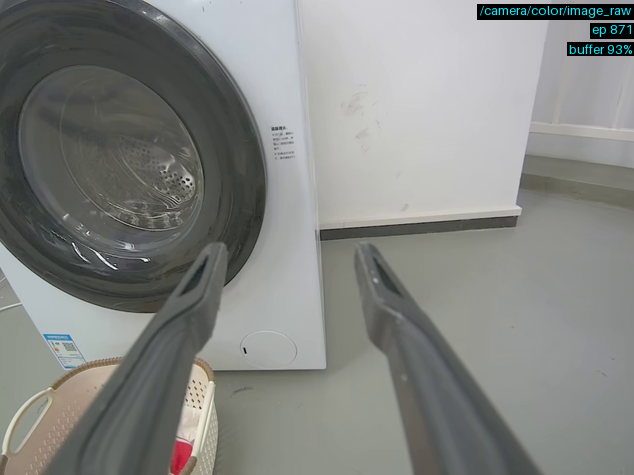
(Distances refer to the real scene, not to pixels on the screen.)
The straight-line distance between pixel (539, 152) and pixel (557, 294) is 35.9 in.
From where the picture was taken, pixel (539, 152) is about 59.7 in away.
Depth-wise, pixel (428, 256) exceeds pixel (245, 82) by 25.8 in.
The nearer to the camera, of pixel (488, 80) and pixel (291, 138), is pixel (291, 138).
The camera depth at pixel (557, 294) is 34.1 in.
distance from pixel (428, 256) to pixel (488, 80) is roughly 21.1 in
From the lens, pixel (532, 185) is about 55.8 in away.
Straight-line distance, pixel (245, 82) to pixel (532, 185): 55.1 in.
